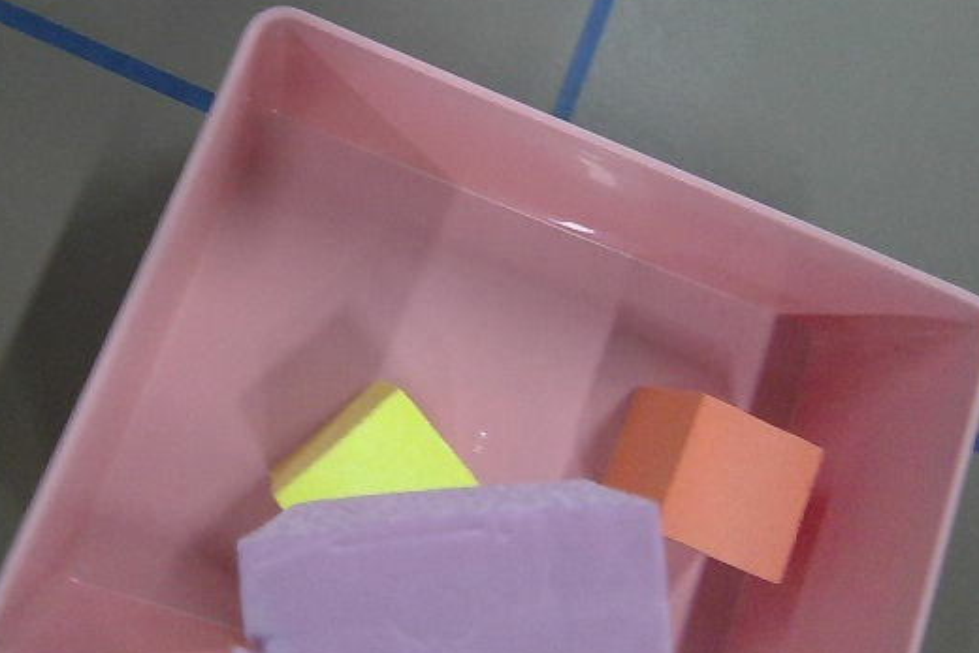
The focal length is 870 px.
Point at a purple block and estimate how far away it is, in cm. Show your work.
Location: (524, 589)
Edge pixels: (241, 587), (665, 587)
Size in pixels = 665 - 241 = 424 px
Actual size ~ 7.1 cm
Distance = focal length * actual size / size in pixels = 870 * 7.1 / 424 = 14.6 cm
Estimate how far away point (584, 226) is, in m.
0.417
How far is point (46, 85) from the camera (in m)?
0.393
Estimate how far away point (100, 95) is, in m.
0.397
